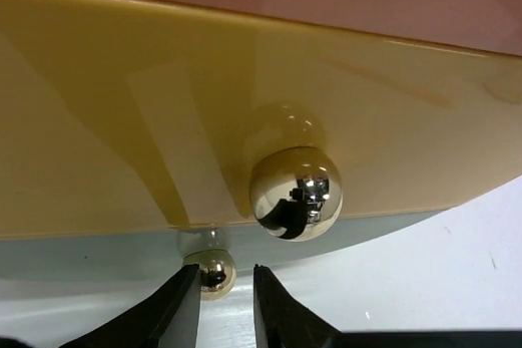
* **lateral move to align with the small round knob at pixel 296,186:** right: 19 millimeters
